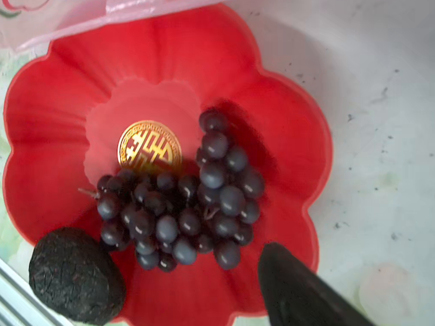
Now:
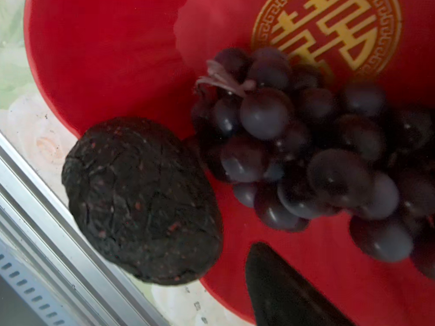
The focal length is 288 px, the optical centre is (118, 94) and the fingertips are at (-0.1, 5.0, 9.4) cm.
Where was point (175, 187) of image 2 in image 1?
[73, 256]
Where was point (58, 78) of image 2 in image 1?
[25, 219]
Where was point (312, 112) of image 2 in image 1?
[138, 195]
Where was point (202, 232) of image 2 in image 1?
[94, 277]
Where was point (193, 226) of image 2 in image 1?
[87, 274]
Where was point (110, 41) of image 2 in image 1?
[51, 190]
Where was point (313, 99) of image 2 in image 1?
[137, 189]
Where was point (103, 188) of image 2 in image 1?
[39, 266]
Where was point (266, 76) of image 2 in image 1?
[111, 185]
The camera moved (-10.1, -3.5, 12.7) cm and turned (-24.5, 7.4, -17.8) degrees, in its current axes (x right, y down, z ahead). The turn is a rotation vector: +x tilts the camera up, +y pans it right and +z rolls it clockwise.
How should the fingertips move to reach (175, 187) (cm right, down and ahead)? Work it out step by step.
In image 1: (73, 256)
Lens distortion: small
With the camera's turn undone = (73, 256) rotated by (24.5, -7.4, 17.8) degrees = (16, 99)
Shift in x = 16 - 175 = -159 px
Pixels from centre = 16 - 118 = -102 px
Depth = (focal length * move right - pixels from centre * move ahead) / shift = (288 * (-10.1) - (-102) * 12.7) / (-159) = (-2908.8 - (-1295.4)) / (-159) = -1613.4 / (-159) = 10.1 cm
Right of the camera ≈ 2.0 cm
Down from the camera ≈ 3.0 cm
From the fingertips = (right, down, depth) - fingertips = (2.0, 3.0, 10.1) - (-0.1, 5.0, 9.4) = (2.1, -2.0, 0.7) cm
Between the fingers? maybe
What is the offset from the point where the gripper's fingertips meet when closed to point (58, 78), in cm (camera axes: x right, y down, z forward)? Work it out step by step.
In image 1: (25, 219)
Lens distortion: small
With the camera's turn undone = (25, 219) rotated by (24.5, -7.4, 17.8) degrees = (-25, 55)
Shift in x = -25 - 58 = -83 px
Pixels from centre = -25 - 118 = -143 px
Depth = (focal length * move right - pixels from centre * move ahead) / shift = (288 * (-10.1) - (-143) * 12.7) / (-83) = (-2908.8 - (-1816.1)) / (-83) = -1092.7 / (-83) = 13.2 cm
Right of the camera = (x - centre x) * depth / focal length = (58 - 118) * 13.2 / 288 = -2.8 cm
Down from the camera = (y - centre y) * depth / focal length = (78 - 94) * 13.2 / 288 = -0.7 cm
From the fingertips = (right, down, depth) - fingertips = (-2.8, -0.7, 13.2) - (-0.1, 5.0, 9.4) = (-2.7, -5.7, 3.8) cm
Between the fingers? no
